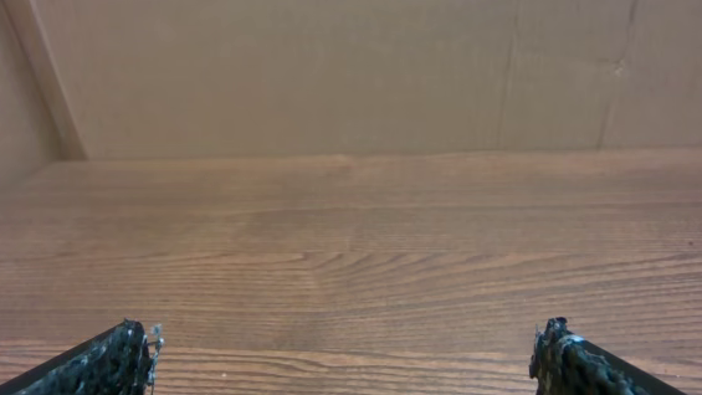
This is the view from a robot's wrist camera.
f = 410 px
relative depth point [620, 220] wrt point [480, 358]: 141 mm
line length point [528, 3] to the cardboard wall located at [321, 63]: 279 mm
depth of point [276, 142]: 626 mm
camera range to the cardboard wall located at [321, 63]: 565 mm
